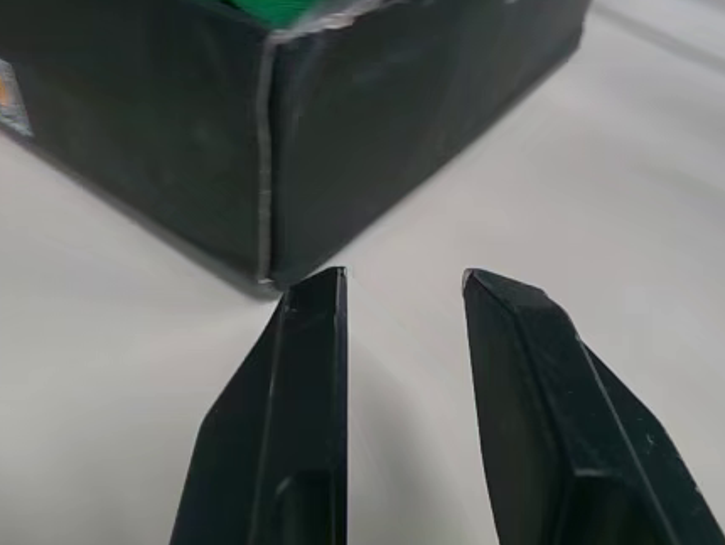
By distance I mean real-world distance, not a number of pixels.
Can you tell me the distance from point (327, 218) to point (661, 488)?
112 mm

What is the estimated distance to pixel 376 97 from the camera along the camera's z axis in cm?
15.2

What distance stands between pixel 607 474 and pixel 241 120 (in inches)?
3.88

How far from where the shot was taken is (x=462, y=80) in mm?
187

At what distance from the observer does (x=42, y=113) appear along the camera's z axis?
17.9cm

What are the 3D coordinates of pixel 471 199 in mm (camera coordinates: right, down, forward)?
(32, -22, 198)

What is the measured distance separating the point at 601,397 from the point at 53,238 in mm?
150

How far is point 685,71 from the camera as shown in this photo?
25.5 cm

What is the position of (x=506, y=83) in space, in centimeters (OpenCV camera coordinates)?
(4.7, -6.2, 21.6)

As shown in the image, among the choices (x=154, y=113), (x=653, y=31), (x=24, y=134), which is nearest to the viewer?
(x=154, y=113)

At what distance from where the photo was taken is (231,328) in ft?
0.521

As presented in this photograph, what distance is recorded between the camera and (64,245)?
0.564 ft

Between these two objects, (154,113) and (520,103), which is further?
(520,103)

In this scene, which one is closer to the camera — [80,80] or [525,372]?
[525,372]

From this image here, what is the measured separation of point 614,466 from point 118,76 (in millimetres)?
133

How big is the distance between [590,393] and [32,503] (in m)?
0.108

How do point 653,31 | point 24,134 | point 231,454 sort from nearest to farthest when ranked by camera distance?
point 231,454, point 24,134, point 653,31

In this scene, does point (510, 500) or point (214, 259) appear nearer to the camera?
point (510, 500)

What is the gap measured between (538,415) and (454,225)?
0.126m

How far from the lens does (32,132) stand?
0.189 m

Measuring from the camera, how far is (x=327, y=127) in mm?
143

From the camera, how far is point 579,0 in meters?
0.233

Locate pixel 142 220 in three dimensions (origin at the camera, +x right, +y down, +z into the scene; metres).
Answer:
(-0.060, -0.014, 0.180)
